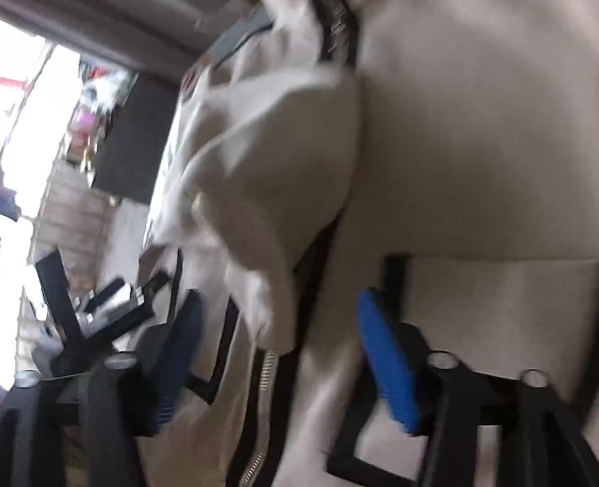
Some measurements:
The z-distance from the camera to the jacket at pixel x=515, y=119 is 5.4 inches.
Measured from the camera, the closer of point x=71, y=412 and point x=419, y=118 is point x=71, y=412.
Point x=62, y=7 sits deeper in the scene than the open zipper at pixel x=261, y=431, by 29.4 inches.
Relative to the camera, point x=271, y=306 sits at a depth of 7.0 inches.
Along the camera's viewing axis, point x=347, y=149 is 7.7 inches out.
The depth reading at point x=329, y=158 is 7.5 inches.
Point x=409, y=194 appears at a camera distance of 6.8 inches.
